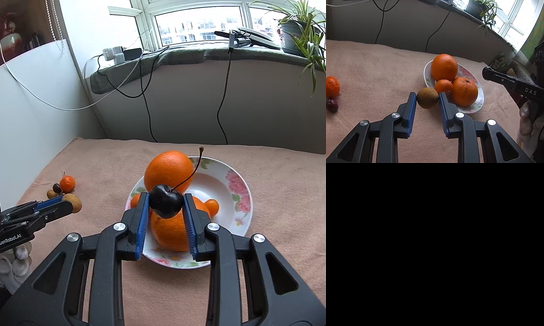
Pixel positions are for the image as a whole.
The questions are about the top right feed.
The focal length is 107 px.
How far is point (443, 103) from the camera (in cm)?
9.8
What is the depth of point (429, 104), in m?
0.12
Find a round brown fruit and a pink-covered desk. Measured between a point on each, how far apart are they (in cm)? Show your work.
Round brown fruit: pixel (427, 97), depth ≈ 11.9 cm
Pink-covered desk: pixel (364, 63), depth ≈ 22.3 cm
Offset across the image ≈ 15.8 cm
Depth offset = 22.3 - 11.9 = 10.4 cm
Distance = √(offset across the image² + depth offset²) = √(15.8² + 10.4²) = 18.9 cm
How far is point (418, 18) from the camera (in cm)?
41.0
